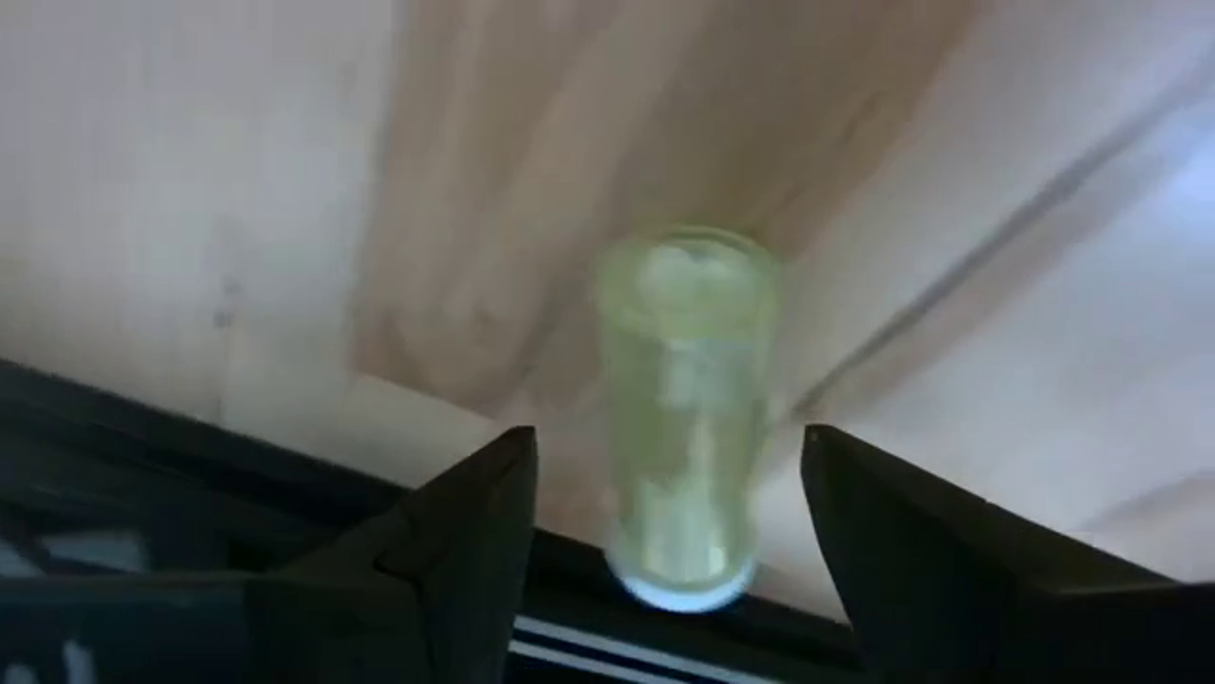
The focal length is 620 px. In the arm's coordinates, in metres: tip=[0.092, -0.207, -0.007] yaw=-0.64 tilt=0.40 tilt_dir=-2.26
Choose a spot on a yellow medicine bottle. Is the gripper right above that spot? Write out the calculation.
Yellow medicine bottle: pixel (684, 409)
Going straight down, the gripper lands at: (670, 455)
Gap right in the image: about 0.001 m
Gap up in the image: about 0.014 m
Image right, in the arm's axes = (cos(yaw), sin(yaw)) = (cos(-0.64), sin(-0.64)) = (0.802, -0.597)
Image up, in the arm's axes = (-sin(yaw), cos(yaw)) = (0.597, 0.802)
Move = gap right * image right + gap up * image up = 0.001 * (0.802, -0.597) + 0.014 * (0.597, 0.802) = (0.009, 0.011) m
New position = tip + move = (0.092, -0.207) + (0.009, 0.011) = (0.101, -0.196) m
Length of the move = sqrt(0.009^2 + 0.011^2) = 0.014 m
Lined up (within 0.02 m)? 0.014 < 0.02, so yes
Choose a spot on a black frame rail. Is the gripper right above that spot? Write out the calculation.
Black frame rail: pixel (228, 551)
Going straight down, the gripper lands at: (670, 455)
Gap right in the image: about -0.082 m
Gap up in the image: about -0.016 m
Image right, in the arm's axes = (cos(yaw), sin(yaw)) = (cos(-0.64), sin(-0.64)) = (0.802, -0.597)
Image up, in the arm's axes = (-sin(yaw), cos(yaw)) = (0.597, 0.802)
Move = gap right * image right + gap up * image up = -0.082 * (0.802, -0.597) + (-0.016) * (0.597, 0.802) = (-0.075, 0.036) m
New position = tip + move = (0.092, -0.207) + (-0.075, 0.036) = (0.017, -0.171) m
Length of the move = sqrt((-0.075)^2 + 0.036^2) = 0.083 m
Lined up (within 0.02 m)? 0.083 >= 0.02, so no
